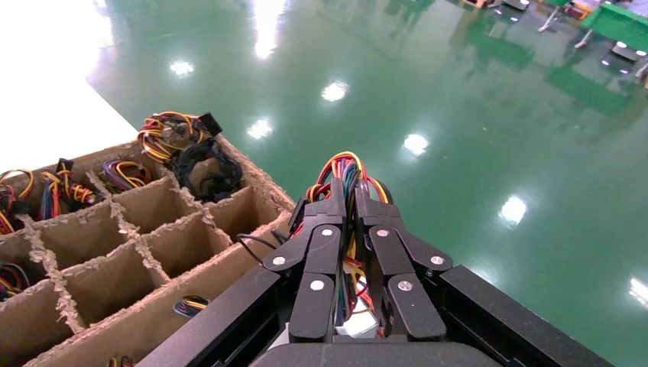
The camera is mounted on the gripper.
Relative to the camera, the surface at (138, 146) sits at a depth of 532 mm.
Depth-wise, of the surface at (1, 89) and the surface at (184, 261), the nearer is the surface at (184, 261).
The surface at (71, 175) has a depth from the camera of 449 mm.
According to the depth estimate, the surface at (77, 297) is 413 mm from the camera.
